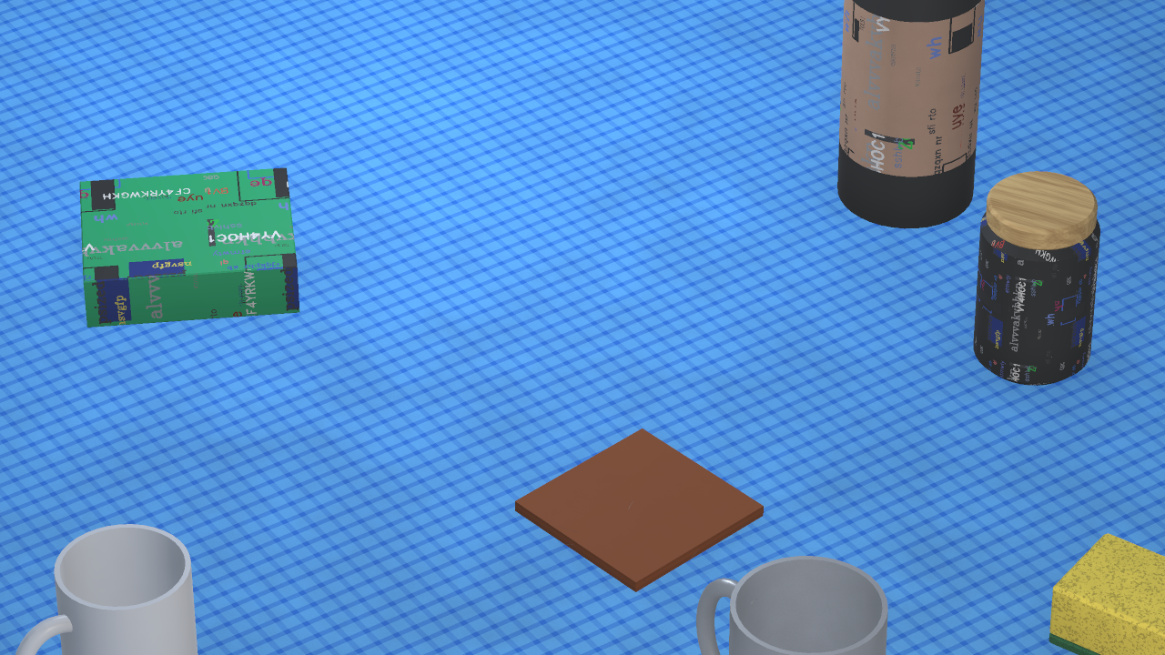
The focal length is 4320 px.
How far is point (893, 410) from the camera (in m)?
2.605
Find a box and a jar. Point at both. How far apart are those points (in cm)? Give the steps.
Box: at (187, 247), depth ≈ 268.5 cm
Jar: at (1037, 278), depth ≈ 257.1 cm
Difference across the image ≈ 51.7 cm
Depth difference = 268.5 − 257.1 = 11.4 cm
Total distance = √(difference across the image² + depth difference²) = √(51.7² + 11.4²) = 52.9 cm
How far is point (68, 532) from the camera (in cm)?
251.3
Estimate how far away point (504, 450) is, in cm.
257.4
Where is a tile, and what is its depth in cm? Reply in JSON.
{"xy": [639, 509], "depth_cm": 251.6}
